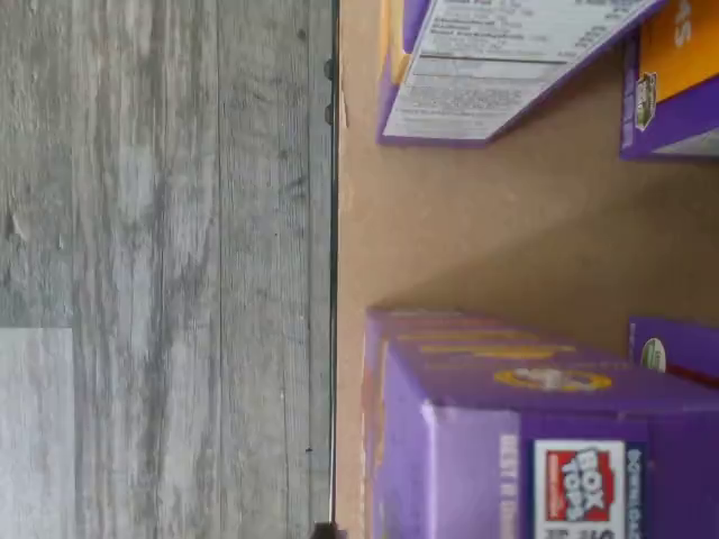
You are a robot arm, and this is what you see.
[INFO] point <276, 120> distance from lens: 35.7 cm.
[INFO] lens-to-point <389, 173> distance: 29.3 cm.
[INFO] further back: point <10, 197> or point <527, 198>: Point <10, 197>.
